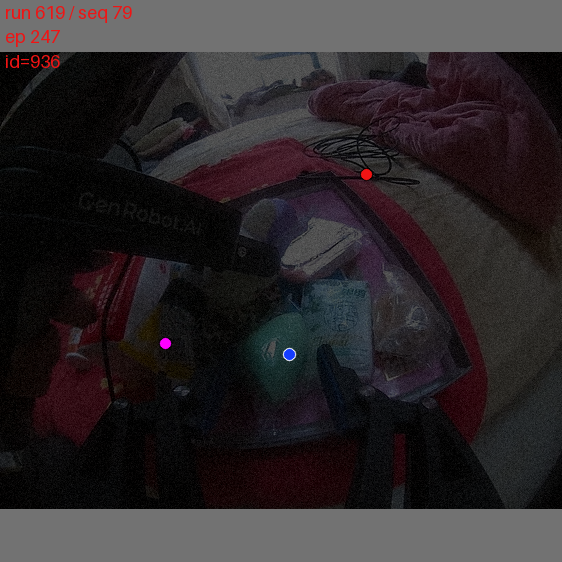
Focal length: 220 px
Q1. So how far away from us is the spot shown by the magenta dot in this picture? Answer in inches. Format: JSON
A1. {"estimate_in": 5}

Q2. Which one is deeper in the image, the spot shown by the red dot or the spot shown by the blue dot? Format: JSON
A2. {"estimate": "spot shown by the red dot"}

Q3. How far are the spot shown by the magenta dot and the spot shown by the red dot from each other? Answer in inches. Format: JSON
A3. {"estimate_in": 15}

